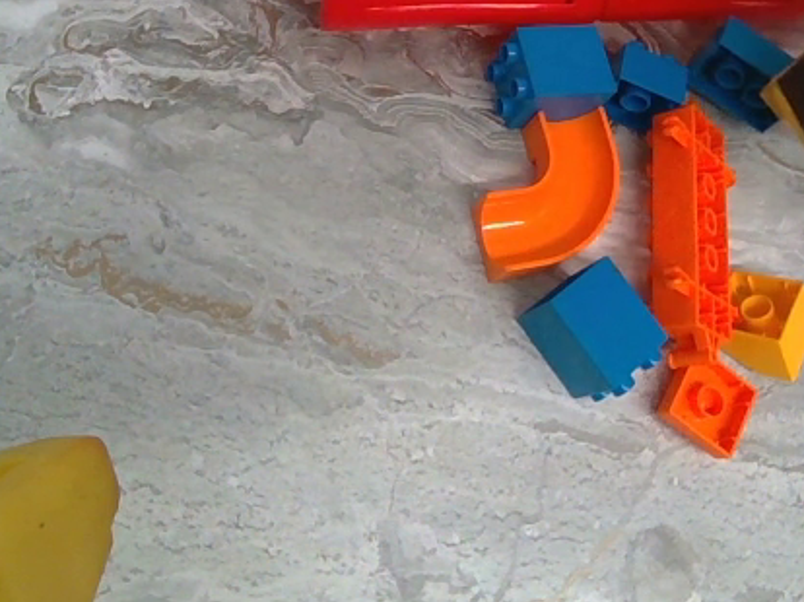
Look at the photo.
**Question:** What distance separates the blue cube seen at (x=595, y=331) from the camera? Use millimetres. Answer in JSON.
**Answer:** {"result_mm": 273}

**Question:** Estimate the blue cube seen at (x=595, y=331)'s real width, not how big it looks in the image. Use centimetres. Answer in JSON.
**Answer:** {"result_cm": 4.1}

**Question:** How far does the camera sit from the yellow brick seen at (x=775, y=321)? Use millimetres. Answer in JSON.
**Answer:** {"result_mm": 306}

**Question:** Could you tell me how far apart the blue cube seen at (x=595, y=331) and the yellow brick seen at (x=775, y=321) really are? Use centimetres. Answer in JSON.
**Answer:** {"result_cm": 8.4}

